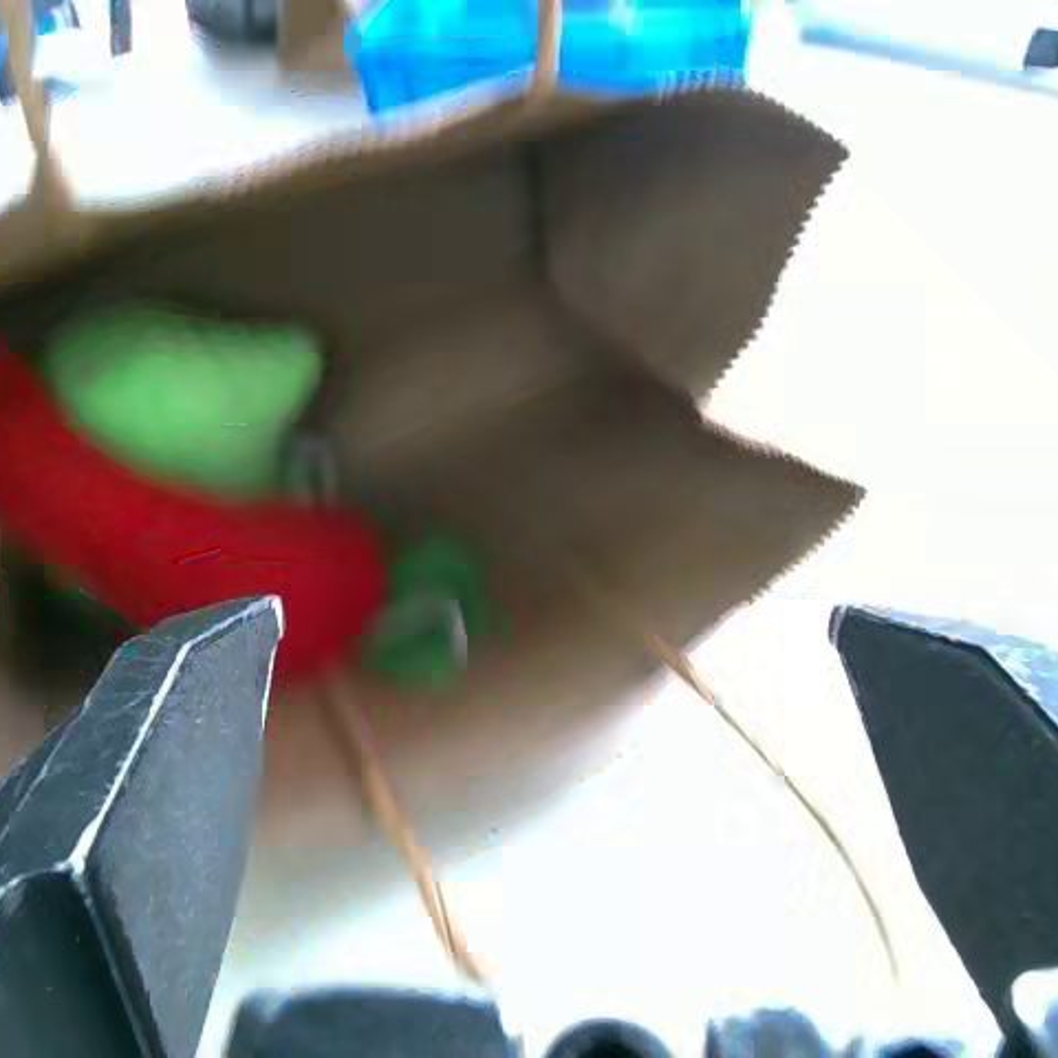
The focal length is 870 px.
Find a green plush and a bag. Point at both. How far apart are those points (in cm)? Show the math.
Green plush: pixel (186, 397), depth ≈ 21.2 cm
Bag: pixel (530, 274), depth ≈ 27.8 cm
Offset across the image ≈ 10.0 cm
Depth offset = 27.8 − 21.2 = 6.6 cm
Straight-line distance = √(offset across the image² + depth offset²) = √(10.0² + 6.6²) = 12.0 cm
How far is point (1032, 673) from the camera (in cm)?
7.3
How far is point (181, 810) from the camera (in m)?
0.070
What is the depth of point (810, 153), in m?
0.199
